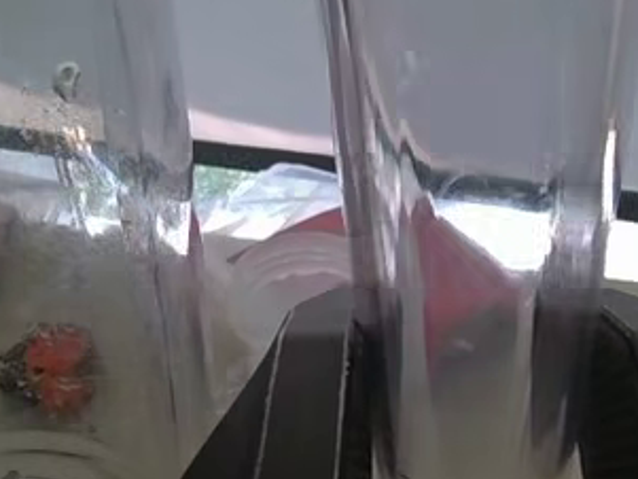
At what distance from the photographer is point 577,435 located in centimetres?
8.4

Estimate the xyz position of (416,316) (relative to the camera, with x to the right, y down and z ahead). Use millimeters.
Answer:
(9, 7, 78)

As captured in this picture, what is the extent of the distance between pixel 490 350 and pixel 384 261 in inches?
0.51

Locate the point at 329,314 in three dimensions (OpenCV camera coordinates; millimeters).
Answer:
(1, 7, 81)

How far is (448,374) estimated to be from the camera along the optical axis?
3.11 inches

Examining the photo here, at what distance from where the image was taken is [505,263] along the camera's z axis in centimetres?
7.4

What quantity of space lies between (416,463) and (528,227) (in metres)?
0.029

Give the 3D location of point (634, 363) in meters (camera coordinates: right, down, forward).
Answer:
(0.027, 0.011, 0.071)

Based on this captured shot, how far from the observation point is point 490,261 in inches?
2.90

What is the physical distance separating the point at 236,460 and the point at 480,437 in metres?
0.029

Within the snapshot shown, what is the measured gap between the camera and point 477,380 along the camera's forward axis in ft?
0.259

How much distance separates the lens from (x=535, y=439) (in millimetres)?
83

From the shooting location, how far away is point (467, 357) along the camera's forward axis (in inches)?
3.07

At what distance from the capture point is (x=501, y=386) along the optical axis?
0.079 m

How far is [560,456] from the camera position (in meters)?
0.085
